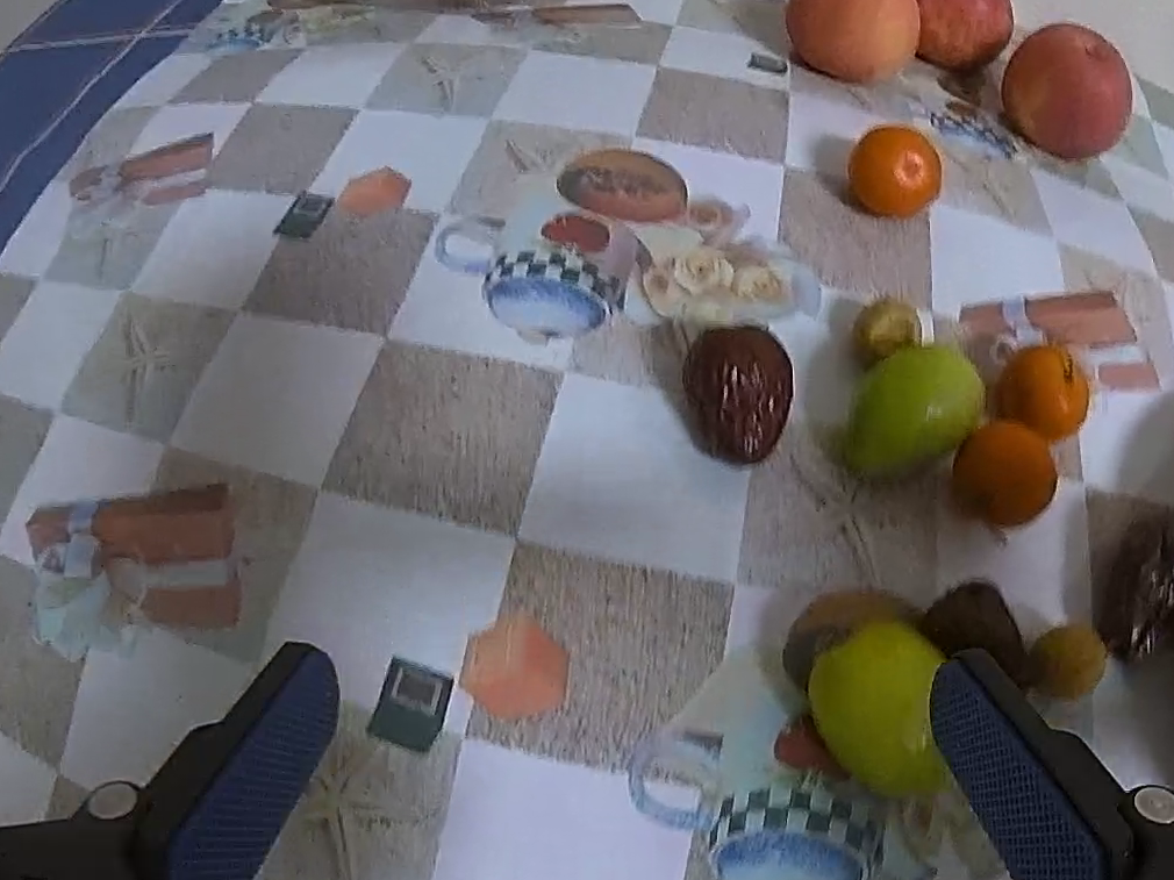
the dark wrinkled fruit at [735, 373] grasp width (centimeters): 3
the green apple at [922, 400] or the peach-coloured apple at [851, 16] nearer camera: green apple
